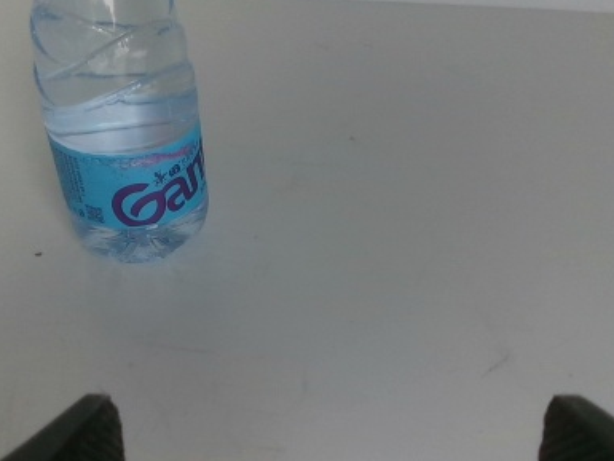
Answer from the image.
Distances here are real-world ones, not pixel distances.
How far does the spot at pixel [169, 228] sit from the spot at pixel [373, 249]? 3.9 inches
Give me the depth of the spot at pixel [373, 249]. 14.0 inches
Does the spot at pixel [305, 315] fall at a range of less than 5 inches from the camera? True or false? False
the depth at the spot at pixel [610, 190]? 15.7 inches
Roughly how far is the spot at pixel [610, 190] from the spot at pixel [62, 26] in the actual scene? 11.5 inches
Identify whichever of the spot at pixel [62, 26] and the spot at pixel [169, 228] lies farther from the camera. The spot at pixel [169, 228]
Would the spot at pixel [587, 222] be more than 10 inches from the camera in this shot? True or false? True
